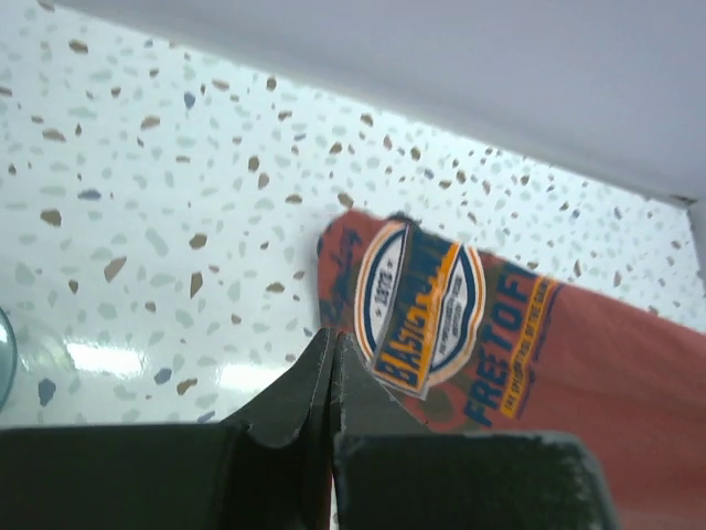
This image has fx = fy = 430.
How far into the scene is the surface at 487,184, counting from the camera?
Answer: Close to 59.6 cm.
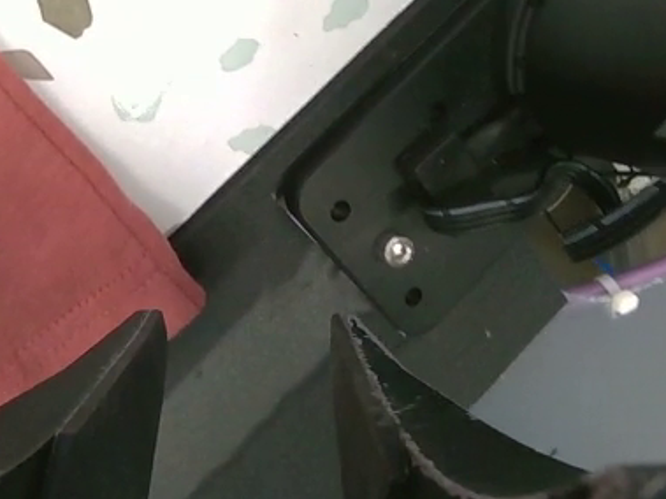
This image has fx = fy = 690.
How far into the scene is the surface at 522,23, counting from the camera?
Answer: Close to 19.1 cm.
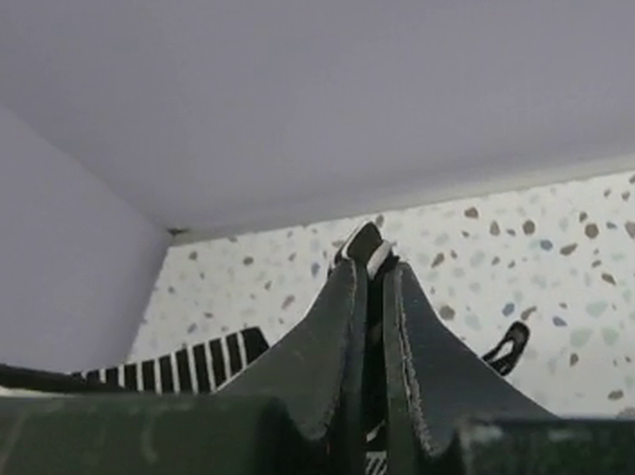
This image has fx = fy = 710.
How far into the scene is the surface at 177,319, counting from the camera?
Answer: Close to 101.6 cm.
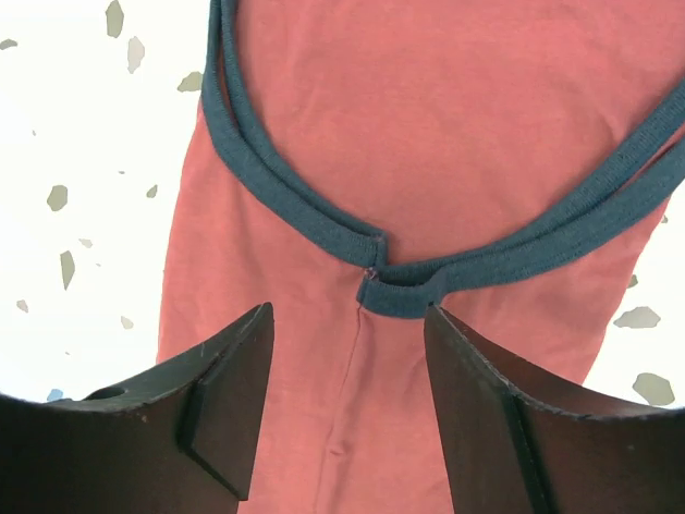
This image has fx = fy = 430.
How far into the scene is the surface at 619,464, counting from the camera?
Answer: Close to 4.5 cm.
